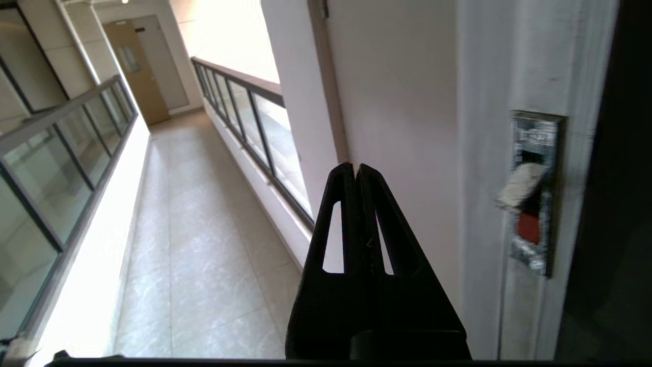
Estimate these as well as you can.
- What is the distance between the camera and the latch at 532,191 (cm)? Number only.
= 16.5
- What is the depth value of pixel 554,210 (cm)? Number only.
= 16.0
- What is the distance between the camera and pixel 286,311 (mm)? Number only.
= 1848
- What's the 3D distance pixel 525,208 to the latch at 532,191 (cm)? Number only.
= 1.5
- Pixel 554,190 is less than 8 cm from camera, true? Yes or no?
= No.
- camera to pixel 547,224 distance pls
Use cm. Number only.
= 16.5
